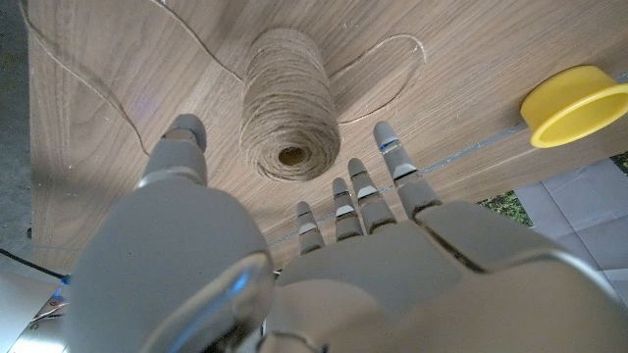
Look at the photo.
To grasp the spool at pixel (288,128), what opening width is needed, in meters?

It's about 0.060 m across.

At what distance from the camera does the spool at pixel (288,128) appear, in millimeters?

Depth: 129 mm.

